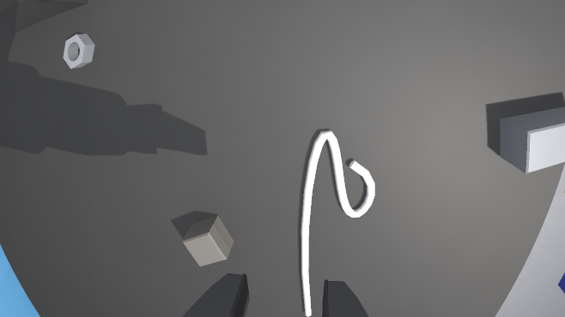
Am I, at my fingertips, closer than 7 cm to the cube located at (209,242)?
A. No B. Yes
A
Specify the displacement of the fingertips to the nut, resolved along the gripper's left-right, up-down and forward-back axes.
A. right 19.5 cm / up 11.3 cm / forward 11.1 cm B. right 19.5 cm / down 11.3 cm / forward 11.1 cm C. left 19.5 cm / down 11.3 cm / forward 11.1 cm D. left 19.5 cm / up 11.3 cm / forward 11.1 cm
D
Along the approach axis only, how far from the fingertips to the block located at (546,138)?
A. 22.0 cm B. 35.4 cm C. 13.7 cm D. 8.5 cm
D
quick one: wrist camera frame, up or down for the fingers to point at the block located at (546,138)
A. down B. up
B
How far must the jaws travel forward to reach the level of the surface at (216,101)?
A. 12.0 cm B. 8.1 cm
A
Forward distance along the approach axis, fingertips to the surface at (250,233)?
A. 6.4 cm B. 40.0 cm C. 21.8 cm D. 11.8 cm
D
